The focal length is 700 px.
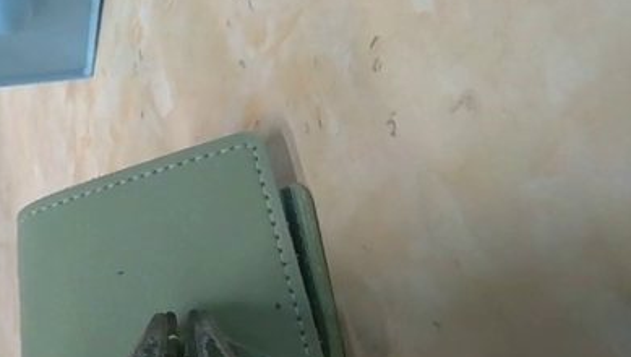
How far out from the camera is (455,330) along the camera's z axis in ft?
0.403

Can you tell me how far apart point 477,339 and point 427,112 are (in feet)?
0.127

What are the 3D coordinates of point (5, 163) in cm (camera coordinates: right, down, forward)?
(-20.8, -1.1, 44.8)

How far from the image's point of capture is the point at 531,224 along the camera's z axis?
10.8 cm

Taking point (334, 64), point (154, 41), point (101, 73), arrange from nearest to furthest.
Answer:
point (334, 64), point (154, 41), point (101, 73)

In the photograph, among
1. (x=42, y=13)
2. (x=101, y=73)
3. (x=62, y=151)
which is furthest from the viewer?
(x=62, y=151)

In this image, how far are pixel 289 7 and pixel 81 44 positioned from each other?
13.5 cm

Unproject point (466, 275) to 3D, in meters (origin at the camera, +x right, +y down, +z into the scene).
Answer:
(0.024, 0.016, 0.120)

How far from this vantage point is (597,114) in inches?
3.87

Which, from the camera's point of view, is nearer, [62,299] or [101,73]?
[62,299]

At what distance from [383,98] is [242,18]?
54 mm

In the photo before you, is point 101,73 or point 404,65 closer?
point 404,65

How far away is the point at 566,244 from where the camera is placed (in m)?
0.104

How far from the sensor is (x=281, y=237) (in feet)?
0.488

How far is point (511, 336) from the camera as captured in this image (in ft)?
0.371

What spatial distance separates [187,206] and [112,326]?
1.22 inches

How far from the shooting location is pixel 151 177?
0.156 m

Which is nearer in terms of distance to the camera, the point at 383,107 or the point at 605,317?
the point at 605,317

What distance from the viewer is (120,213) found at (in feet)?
0.506

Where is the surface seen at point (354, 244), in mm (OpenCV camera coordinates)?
(7, 13, 144)

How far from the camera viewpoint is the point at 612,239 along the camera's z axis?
98 millimetres
